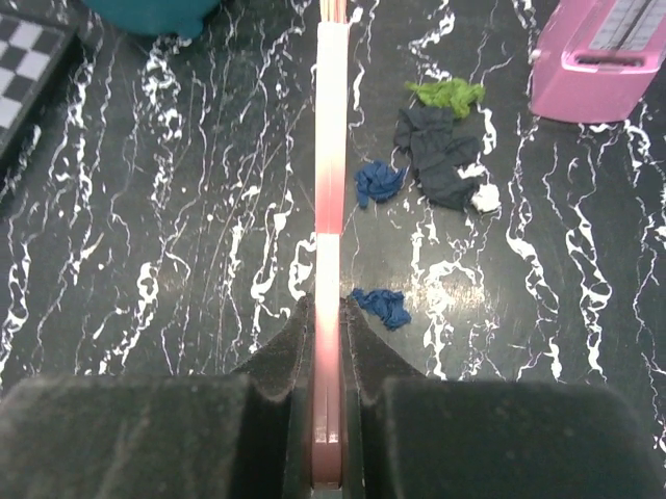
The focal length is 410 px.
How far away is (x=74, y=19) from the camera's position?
1.804ft

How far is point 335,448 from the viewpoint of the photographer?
10.2 centimetres

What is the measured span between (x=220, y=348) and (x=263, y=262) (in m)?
0.098

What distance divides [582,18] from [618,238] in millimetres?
199

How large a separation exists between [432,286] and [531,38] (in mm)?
300

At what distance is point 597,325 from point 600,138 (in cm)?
18.9

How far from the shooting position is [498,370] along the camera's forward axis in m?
0.371

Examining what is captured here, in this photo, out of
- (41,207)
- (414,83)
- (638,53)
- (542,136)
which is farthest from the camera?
(41,207)

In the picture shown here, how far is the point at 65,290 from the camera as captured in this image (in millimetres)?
454

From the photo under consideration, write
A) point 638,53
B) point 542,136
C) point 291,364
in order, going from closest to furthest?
point 291,364 → point 638,53 → point 542,136

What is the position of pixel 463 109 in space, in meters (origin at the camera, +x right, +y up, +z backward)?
(0.135, 0.150, -0.422)

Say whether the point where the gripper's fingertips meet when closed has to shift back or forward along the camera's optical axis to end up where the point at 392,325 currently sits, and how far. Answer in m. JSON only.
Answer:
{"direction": "forward", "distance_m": 0.230}

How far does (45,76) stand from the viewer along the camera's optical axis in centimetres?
50.6

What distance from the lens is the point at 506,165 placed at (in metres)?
0.415

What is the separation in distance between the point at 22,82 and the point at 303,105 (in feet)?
1.190

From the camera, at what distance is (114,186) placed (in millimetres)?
477

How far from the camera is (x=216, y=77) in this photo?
0.493 meters

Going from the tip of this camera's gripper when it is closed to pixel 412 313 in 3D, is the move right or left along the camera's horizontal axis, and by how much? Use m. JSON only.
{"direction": "right", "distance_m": 0.078}

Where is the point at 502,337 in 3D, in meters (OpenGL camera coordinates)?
(0.156, -0.078, -0.377)

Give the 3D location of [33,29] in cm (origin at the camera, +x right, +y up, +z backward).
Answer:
(-39.2, 29.3, -52.8)

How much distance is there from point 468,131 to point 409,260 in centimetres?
15.4

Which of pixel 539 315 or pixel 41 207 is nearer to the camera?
pixel 539 315

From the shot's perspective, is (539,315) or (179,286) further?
(179,286)

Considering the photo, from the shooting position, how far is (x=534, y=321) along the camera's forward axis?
37.6cm

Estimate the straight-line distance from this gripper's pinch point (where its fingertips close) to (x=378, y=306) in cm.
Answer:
24.4

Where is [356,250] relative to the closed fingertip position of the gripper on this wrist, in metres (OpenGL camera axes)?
(0.025, 0.024, -0.268)

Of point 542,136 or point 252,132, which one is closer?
point 542,136
